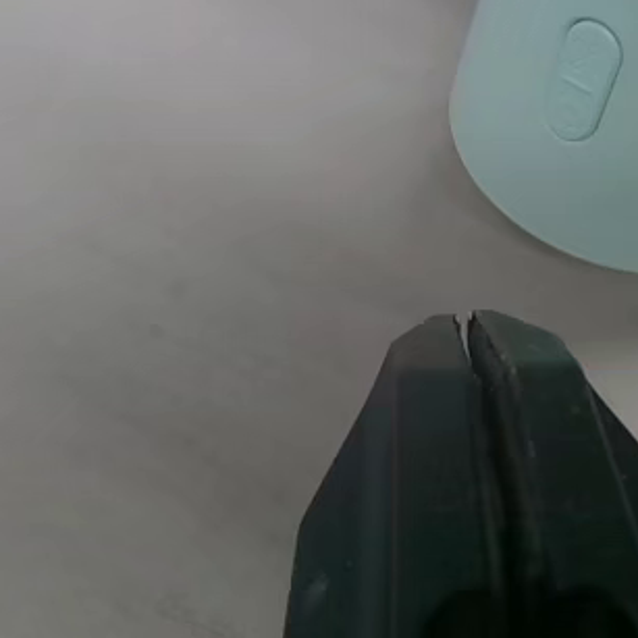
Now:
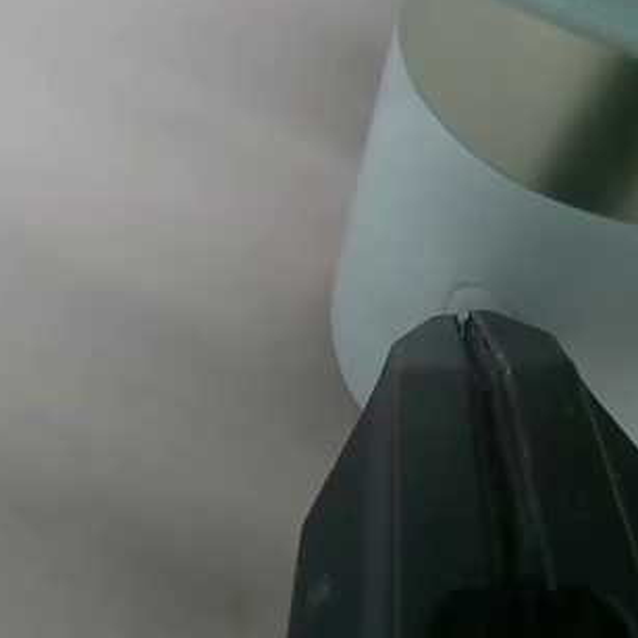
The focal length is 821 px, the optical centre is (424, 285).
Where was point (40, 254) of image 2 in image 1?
[257, 146]
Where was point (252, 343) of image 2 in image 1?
[416, 215]
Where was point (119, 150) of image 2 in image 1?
[311, 72]
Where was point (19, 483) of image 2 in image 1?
[252, 300]
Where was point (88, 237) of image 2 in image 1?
[291, 135]
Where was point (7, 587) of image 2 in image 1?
[248, 365]
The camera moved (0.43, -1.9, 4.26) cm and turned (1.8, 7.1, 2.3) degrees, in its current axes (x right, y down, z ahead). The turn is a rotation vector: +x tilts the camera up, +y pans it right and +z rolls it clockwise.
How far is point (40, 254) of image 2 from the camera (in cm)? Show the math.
Match in image 1: (257, 146)
Lens distortion: small
With the camera's turn undone = (257, 146) rotated by (-1.8, -7.1, -2.3) degrees = (144, 177)
Shift in x = 144 − 40 = 104 px
Pixels from centre = 144 − 424 = -280 px
Depth = (focal length × move right − pixels from centre × move ahead) ÷ shift = (821 × 0.43 − (-280) × 4.26) ÷ 104 = (353.03 − (-1192.8)) ÷ 104 = 1545.83 ÷ 104 = 14.9 cm
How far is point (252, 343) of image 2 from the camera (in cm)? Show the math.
Match in image 1: (416, 215)
Lens distortion: small
With the camera's turn undone = (416, 215) rotated by (-1.8, -7.1, -2.3) degrees = (311, 243)
Shift in y = 243 − 343 = -100 px
Pixels from centre = 243 − 285 = -42 px
Depth = (focal length × move down − pixels from centre × move ahead) ÷ shift = (821 × (-1.9) − (-42) × 4.26) ÷ (-100) = (-1559.9 − (-178.92)) ÷ (-100) = -1380.98 ÷ (-100) = 13.8 cm
